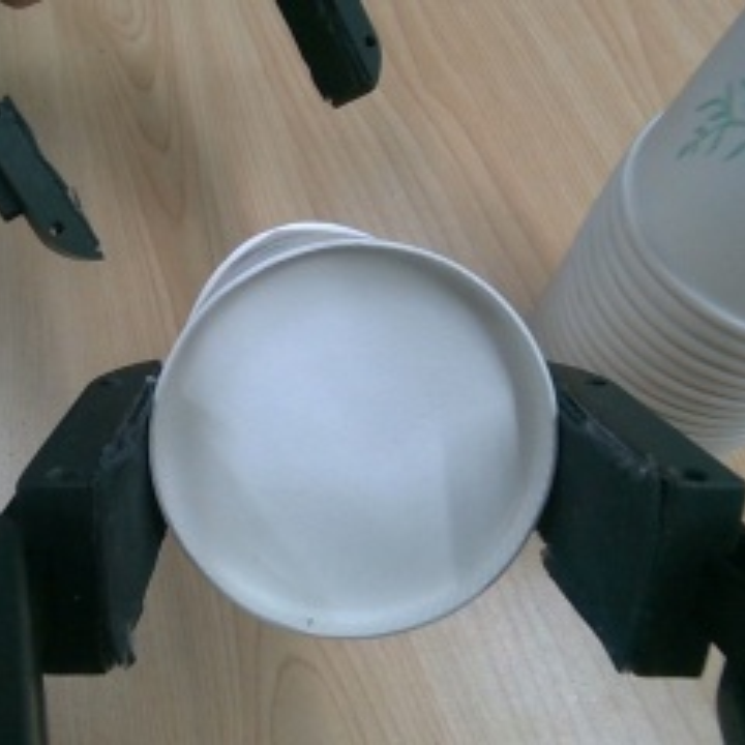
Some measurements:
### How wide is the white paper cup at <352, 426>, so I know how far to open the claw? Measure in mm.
about 53 mm

